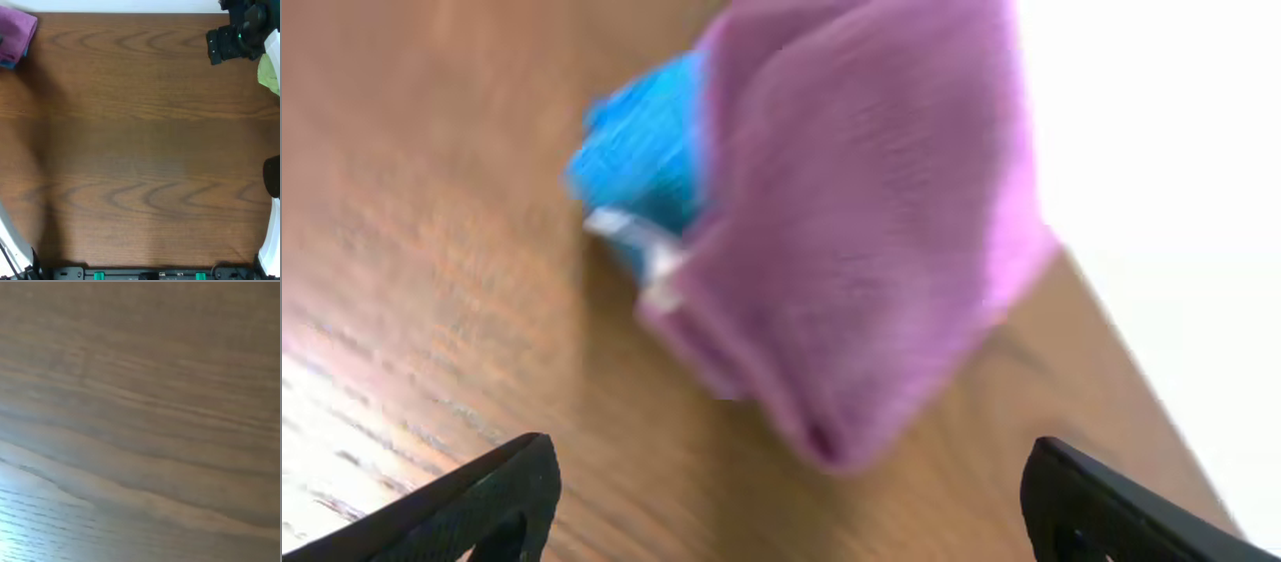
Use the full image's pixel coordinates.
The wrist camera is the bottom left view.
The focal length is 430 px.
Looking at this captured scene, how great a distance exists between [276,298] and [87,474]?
183 mm

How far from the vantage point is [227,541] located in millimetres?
320

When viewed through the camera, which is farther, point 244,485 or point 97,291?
point 244,485

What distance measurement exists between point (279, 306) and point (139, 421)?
0.418ft

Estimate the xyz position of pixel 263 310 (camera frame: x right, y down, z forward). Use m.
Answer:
(0.087, -0.078, 0.295)

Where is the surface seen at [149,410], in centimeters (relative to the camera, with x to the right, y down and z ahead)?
(0.7, -0.8, 30.6)

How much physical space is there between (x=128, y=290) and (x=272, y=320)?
0.339 feet

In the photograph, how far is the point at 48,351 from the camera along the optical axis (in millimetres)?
299

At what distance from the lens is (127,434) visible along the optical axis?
0.31m

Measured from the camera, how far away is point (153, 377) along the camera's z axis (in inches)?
11.89

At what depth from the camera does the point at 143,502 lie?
12.43 inches

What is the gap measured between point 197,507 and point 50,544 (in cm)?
11.0

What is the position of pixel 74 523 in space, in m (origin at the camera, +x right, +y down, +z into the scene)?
(-0.047, 0.073, 0.318)

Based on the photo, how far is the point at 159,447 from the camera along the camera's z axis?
31.0 centimetres

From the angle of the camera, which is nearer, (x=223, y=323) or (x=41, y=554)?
(x=223, y=323)

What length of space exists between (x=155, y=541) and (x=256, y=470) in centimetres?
9.0

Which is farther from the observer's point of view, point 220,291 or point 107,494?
point 107,494

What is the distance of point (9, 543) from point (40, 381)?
120 mm

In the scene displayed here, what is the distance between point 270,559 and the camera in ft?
1.06

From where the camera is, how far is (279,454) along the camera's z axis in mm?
311

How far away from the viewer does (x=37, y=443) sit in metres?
0.31
